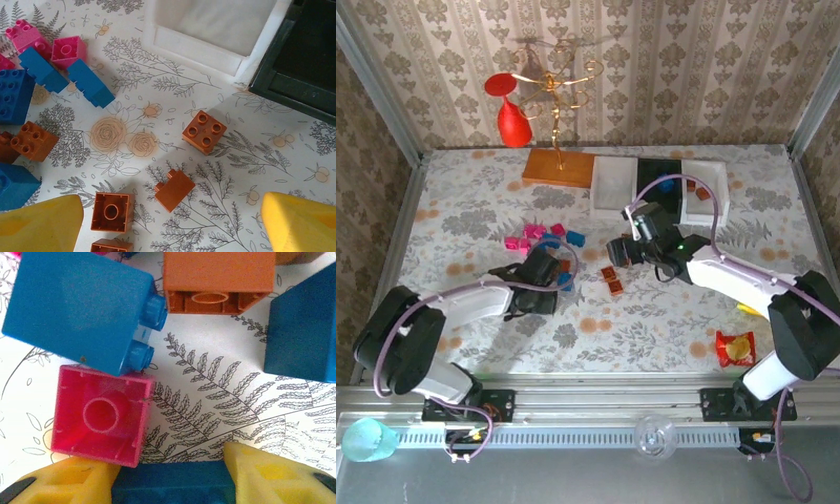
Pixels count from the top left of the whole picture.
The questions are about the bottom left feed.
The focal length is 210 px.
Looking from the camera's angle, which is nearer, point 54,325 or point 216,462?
point 54,325

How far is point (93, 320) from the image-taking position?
6.0 cm

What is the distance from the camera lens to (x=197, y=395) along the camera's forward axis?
92 mm

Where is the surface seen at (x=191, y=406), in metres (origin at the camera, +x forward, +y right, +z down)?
(0.093, 0.010, 0.013)

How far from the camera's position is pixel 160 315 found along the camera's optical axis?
0.214 feet

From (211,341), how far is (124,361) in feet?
0.143

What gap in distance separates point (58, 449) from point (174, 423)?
47 millimetres

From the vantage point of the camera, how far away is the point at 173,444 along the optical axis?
0.312 ft

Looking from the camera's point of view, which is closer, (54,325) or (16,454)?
(54,325)

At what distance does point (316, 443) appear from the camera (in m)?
0.092

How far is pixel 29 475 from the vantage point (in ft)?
0.216

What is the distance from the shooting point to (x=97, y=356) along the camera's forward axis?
0.202 ft

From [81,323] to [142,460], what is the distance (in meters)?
0.067

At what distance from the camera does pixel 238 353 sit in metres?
0.090

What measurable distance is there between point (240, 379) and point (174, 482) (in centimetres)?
5.1

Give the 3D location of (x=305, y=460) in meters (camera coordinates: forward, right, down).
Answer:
(0.093, 0.062, 0.038)
